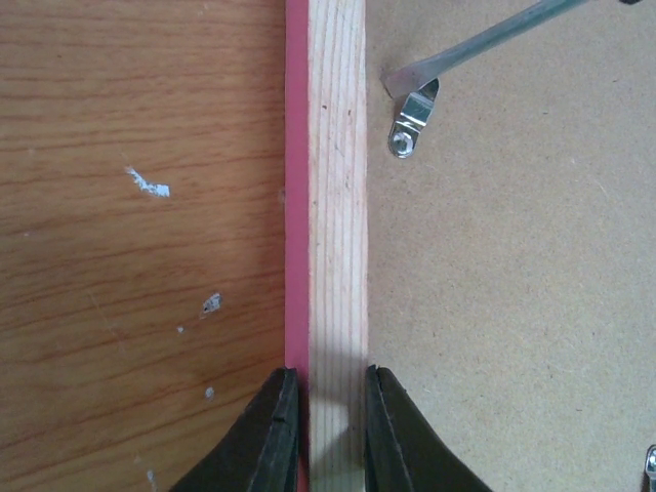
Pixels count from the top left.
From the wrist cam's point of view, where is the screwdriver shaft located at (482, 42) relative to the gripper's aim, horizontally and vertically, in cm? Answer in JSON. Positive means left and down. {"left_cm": -4.4, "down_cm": -7.7}
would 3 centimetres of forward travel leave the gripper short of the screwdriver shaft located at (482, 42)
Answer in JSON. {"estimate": true}
